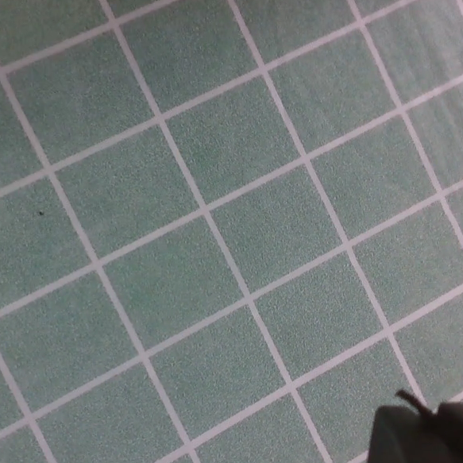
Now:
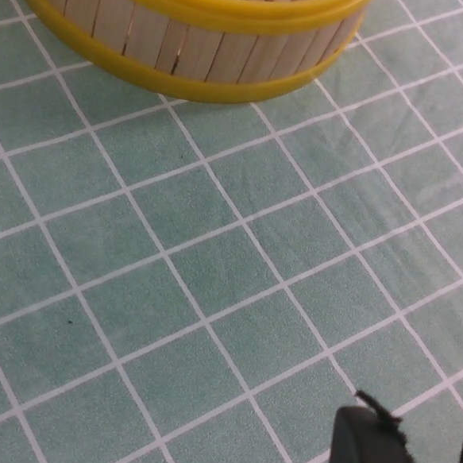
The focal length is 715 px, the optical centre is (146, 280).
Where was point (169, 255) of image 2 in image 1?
[166, 120]
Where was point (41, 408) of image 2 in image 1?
[8, 321]
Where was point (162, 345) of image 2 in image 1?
[151, 241]
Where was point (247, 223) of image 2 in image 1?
[269, 72]
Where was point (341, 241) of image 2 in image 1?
[385, 96]
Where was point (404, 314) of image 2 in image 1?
[446, 194]
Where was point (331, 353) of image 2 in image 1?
[350, 247]
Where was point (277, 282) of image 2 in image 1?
[298, 155]
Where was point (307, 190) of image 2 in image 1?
[353, 20]
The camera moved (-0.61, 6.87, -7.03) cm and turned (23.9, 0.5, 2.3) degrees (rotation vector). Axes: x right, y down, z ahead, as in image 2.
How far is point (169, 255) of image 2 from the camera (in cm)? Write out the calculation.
Match in image 1: (166, 120)
Lens distortion: small
Corrected for the turn = (166, 120) rotated by (-23.9, -0.5, -2.3) degrees = (159, 422)
Parallax in y = 422 - 255 = 167 px
Pixels from centre = 422 - 280 = 142 px
Depth = (focal length × move down - pixels from centre × move ahead) / parallax = (715 × 6.87 - 142 × (-7.03)) / 167 = (4912.05 - (-998.26)) / 167 = 5910.31 / 167 = 35.4 cm
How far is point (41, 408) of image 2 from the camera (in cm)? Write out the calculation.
Match in image 1: (8, 321)
Lens distortion: small
Corrected for the turn = (8, 321) rotated by (-23.9, -0.5, -2.3) degrees = (-8, 654)
Parallax in y = 654 - 408 = 246 px
Pixels from centre = 654 - 280 = 374 px
Depth = (focal length × move down - pixels from centre × move ahead) / parallax = (715 × 6.87 - 374 × (-7.03)) / 246 = (4912.05 - (-2629.22)) / 246 = 7541.27 / 246 = 30.7 cm
